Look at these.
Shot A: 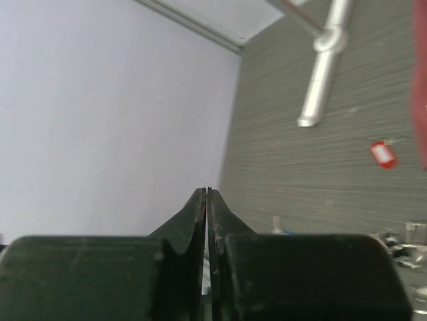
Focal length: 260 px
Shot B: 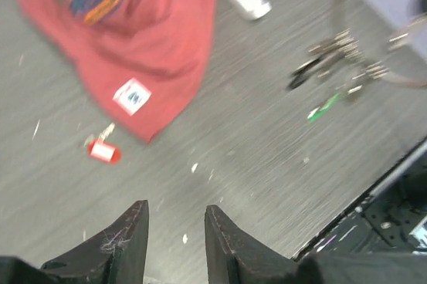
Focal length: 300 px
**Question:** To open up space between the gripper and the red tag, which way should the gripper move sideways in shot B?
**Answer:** right

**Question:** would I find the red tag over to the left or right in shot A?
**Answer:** right

